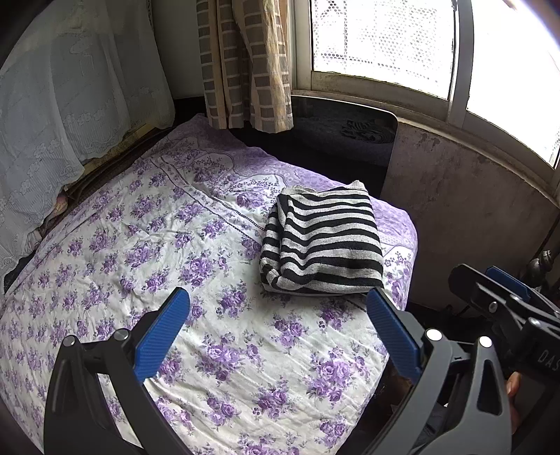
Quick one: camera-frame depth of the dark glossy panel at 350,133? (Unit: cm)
around 58.3 cm

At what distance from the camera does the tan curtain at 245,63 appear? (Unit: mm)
around 445 mm

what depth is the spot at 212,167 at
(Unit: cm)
around 58.7 cm

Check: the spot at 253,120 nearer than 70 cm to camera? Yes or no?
yes

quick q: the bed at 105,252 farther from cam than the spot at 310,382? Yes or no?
yes

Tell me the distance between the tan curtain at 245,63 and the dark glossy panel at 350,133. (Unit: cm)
around 37.0 cm

